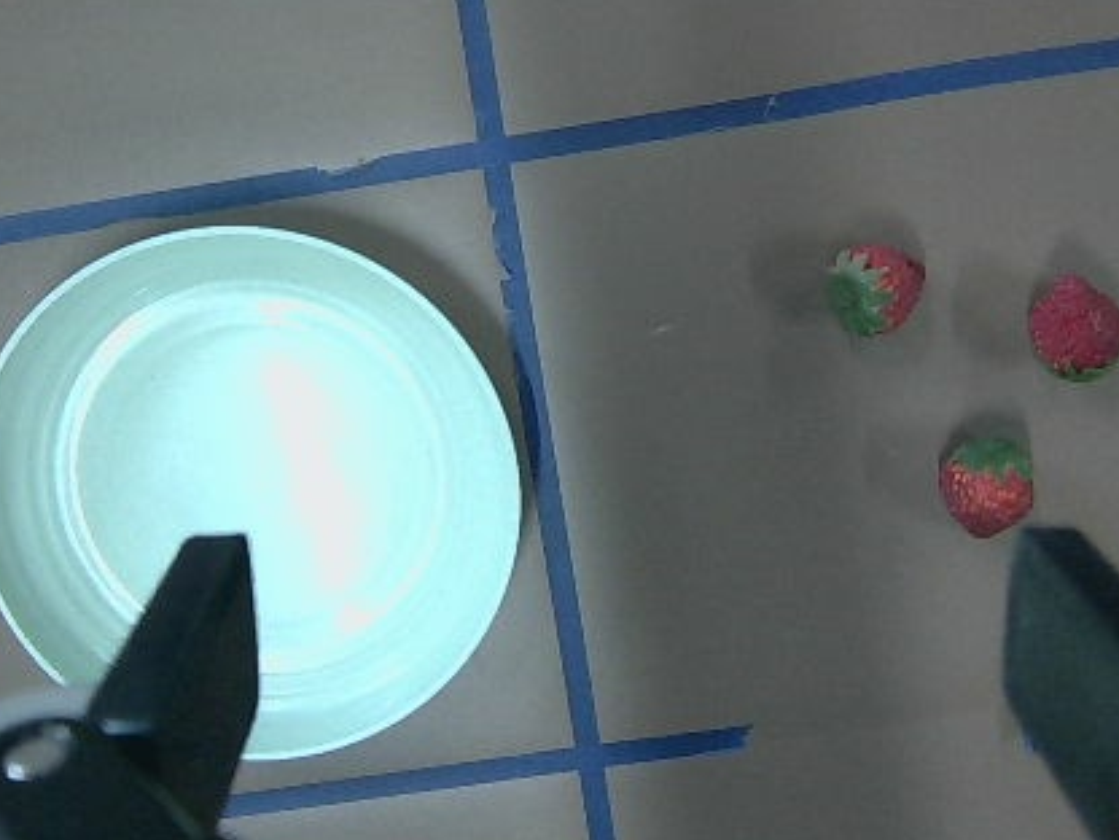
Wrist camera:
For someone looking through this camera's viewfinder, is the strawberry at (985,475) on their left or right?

right

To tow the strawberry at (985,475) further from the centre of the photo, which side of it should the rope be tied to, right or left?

right

